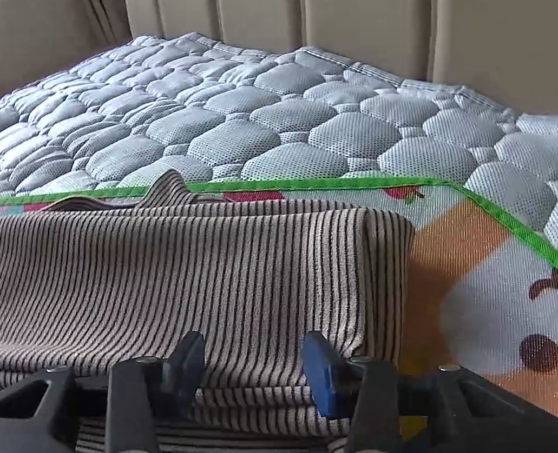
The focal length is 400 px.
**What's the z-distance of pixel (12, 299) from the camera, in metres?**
About 0.163 m from the camera.

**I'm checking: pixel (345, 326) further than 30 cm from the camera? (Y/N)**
N.

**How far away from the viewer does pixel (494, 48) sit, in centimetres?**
The depth is 34.7 cm.

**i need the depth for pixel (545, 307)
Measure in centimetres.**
The depth is 17.0 cm.

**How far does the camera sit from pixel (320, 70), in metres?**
Around 0.463 m.

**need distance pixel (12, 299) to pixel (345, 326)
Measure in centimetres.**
About 15.5 cm apart.

